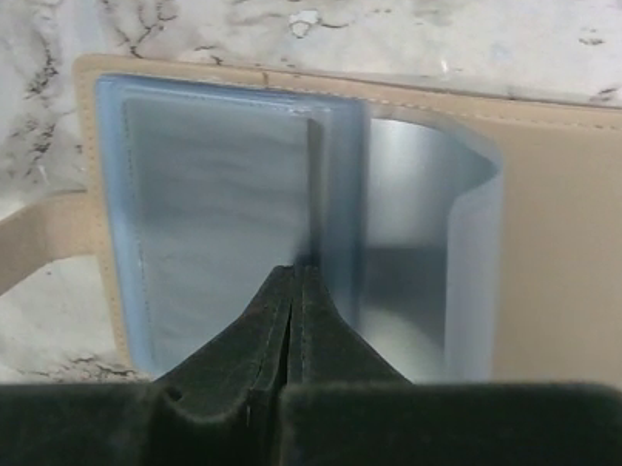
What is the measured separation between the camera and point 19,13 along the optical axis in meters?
0.168

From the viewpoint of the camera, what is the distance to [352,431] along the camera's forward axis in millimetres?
33

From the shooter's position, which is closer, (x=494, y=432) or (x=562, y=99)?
(x=494, y=432)

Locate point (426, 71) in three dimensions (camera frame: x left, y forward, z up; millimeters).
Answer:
(-25, 129, 35)

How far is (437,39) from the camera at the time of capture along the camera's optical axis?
126mm

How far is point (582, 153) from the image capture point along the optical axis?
0.398 ft

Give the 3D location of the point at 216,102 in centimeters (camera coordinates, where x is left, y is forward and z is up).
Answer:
(2.3, 14.5, 3.1)

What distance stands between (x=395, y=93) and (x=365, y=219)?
3.0cm

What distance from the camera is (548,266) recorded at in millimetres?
135

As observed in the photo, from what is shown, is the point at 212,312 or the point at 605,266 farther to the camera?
the point at 212,312

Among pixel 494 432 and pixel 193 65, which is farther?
pixel 193 65

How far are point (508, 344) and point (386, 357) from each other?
3.0 centimetres

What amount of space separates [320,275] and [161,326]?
0.225ft

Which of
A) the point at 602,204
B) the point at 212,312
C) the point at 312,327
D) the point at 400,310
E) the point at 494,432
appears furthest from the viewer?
the point at 212,312

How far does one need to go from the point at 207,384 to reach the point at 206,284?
9.0 centimetres

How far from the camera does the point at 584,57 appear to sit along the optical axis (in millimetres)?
116

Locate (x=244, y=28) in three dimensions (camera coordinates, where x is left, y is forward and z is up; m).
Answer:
(0.016, 0.142, 0.049)

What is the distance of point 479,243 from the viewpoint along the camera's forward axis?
13.1 centimetres

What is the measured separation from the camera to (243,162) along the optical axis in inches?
5.82

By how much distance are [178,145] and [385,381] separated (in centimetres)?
9.5

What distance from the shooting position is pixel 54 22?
164 mm

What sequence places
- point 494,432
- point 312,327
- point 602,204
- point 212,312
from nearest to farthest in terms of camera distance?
point 494,432 < point 312,327 < point 602,204 < point 212,312
